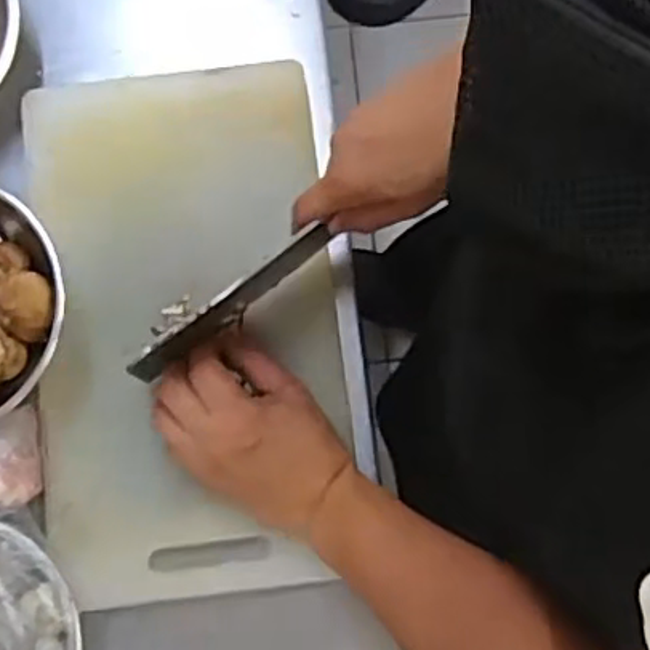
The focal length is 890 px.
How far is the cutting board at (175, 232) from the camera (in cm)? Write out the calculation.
Edges: (158, 74), (216, 594)
Physical size ~ 36.3 cm
Size in pixels = sqrt((216 - 158)**2 + (594 - 74)**2) = 523 px
Depth = focal length * physical size / size in pixels = 890 * 36.3 / 523 = 61.8 cm
